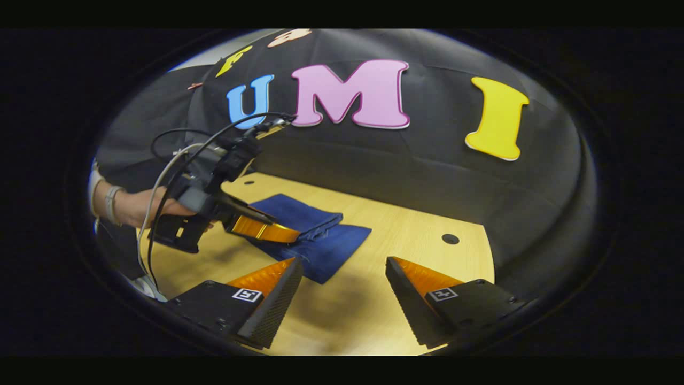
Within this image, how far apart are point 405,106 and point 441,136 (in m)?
0.127

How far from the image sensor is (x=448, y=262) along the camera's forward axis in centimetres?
32.7

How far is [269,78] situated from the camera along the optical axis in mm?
450

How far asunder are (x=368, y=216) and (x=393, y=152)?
0.737 feet

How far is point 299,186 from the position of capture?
2.210 feet

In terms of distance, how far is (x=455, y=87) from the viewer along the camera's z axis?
273 millimetres

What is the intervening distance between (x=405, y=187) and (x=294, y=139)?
1.404ft

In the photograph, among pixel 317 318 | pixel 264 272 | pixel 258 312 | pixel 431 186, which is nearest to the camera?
pixel 258 312

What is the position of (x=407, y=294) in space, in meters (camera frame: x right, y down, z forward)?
(0.045, 0.077, 0.094)

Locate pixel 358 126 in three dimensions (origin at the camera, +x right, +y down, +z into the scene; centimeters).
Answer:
(4.5, -22.5, 44.7)

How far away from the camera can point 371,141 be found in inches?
18.06

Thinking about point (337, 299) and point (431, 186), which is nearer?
point (337, 299)

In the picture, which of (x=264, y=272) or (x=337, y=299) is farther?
(x=337, y=299)

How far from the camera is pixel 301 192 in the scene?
2.065 ft

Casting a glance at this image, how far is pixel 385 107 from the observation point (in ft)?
1.265

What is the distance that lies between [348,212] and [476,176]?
0.408 meters

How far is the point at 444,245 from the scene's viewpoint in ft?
1.262

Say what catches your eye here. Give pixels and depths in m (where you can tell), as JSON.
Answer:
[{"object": "jeans", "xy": [326, 243]}, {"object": "table", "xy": [417, 251], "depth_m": 0.371}]
